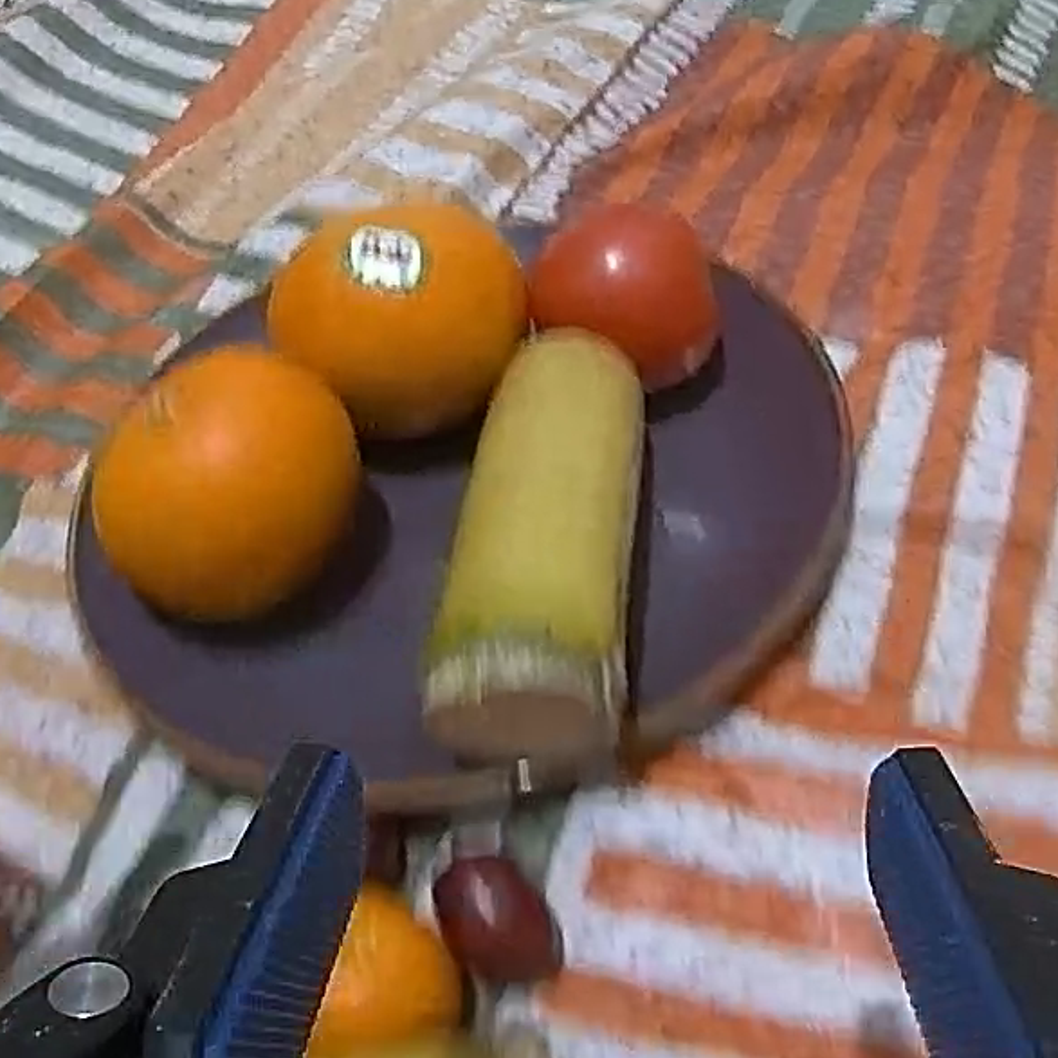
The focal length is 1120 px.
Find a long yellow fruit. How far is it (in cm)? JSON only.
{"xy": [525, 673], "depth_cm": 18.3}
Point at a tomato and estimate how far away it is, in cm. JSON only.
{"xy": [624, 273], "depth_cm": 26.4}
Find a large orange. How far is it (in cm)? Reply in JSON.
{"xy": [224, 485], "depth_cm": 22.3}
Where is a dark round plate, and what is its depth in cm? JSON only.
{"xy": [745, 492], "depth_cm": 25.5}
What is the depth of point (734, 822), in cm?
20.5
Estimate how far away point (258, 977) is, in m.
0.080
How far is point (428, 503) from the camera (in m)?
0.269
